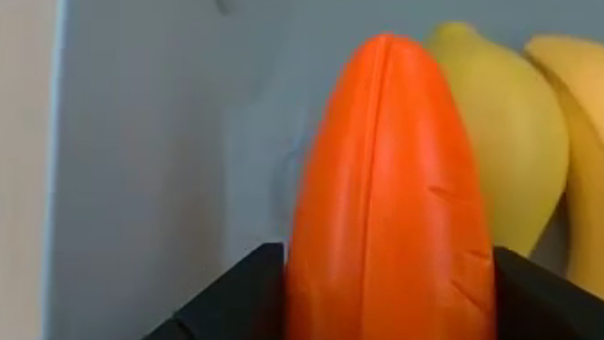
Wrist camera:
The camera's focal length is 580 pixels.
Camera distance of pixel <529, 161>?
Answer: Somewhere near 11.4 cm.
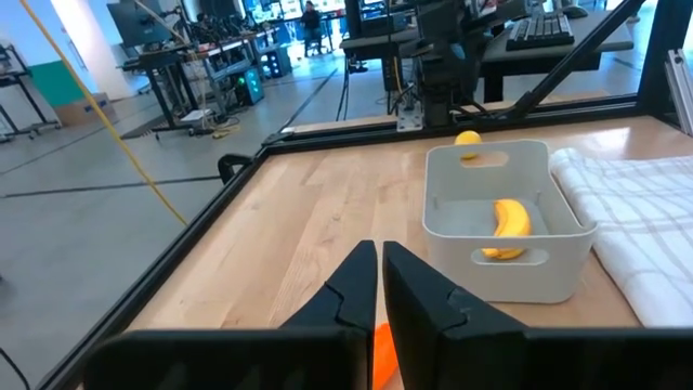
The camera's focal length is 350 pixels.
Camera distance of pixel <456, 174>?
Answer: Somewhere near 45.5 cm.
